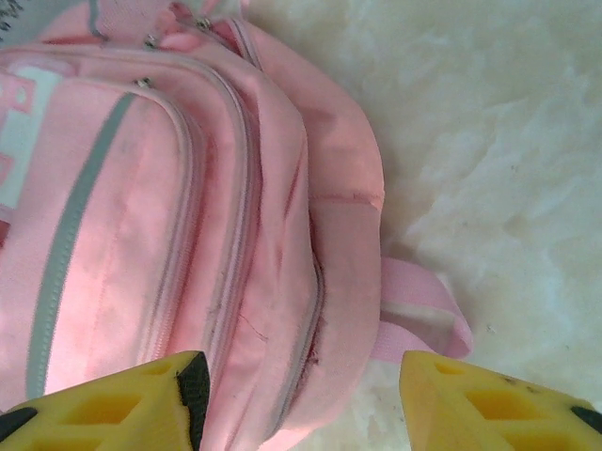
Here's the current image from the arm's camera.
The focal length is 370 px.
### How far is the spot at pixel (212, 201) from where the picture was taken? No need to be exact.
Around 0.19 m

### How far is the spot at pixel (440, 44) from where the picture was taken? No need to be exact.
Around 0.23 m

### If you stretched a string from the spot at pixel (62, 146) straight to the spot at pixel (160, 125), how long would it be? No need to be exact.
Around 0.08 m

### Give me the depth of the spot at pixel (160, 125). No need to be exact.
Around 0.19 m

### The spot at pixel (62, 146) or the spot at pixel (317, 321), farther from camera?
The spot at pixel (62, 146)

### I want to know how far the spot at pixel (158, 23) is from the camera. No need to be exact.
Around 0.25 m

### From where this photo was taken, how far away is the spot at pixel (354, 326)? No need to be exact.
Around 0.19 m

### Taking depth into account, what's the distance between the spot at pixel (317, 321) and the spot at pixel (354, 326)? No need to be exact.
Around 0.02 m

